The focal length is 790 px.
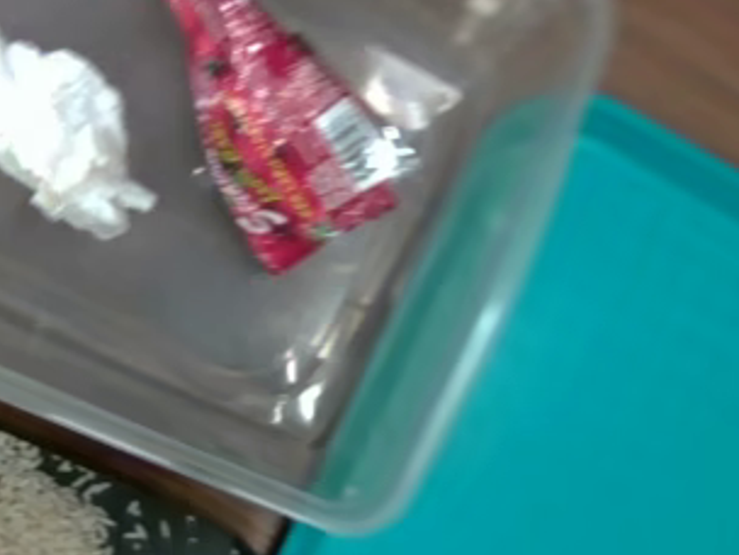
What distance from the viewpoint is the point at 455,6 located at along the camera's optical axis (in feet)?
1.049

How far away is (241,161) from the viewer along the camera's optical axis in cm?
30.0

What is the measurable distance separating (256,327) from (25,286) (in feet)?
0.299

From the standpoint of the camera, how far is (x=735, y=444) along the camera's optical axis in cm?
35.8

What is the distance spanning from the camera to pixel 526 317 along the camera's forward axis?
345 mm

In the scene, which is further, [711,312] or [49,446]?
[711,312]

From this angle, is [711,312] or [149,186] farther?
[711,312]

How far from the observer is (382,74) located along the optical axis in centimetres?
33.4

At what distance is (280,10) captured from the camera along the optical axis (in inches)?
12.94

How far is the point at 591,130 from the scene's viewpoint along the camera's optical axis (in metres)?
0.348

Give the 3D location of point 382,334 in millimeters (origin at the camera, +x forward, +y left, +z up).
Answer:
(330, -5, -24)

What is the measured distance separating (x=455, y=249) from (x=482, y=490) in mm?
105

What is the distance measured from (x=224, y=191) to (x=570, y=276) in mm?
154

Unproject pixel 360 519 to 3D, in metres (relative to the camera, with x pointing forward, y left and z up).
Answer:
(0.218, 0.002, -0.068)

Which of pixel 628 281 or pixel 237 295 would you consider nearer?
pixel 237 295

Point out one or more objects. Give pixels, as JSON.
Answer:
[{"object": "clear tub", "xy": [424, 371]}]

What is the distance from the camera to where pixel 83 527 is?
30.6cm

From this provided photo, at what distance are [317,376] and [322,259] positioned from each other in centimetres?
4.8
